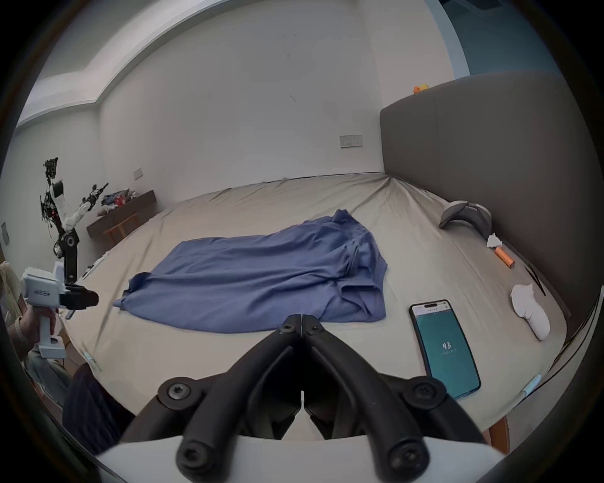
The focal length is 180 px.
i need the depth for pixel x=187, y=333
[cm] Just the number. 25
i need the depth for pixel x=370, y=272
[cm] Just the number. 31
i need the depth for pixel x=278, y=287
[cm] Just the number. 31
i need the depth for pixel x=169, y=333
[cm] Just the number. 24
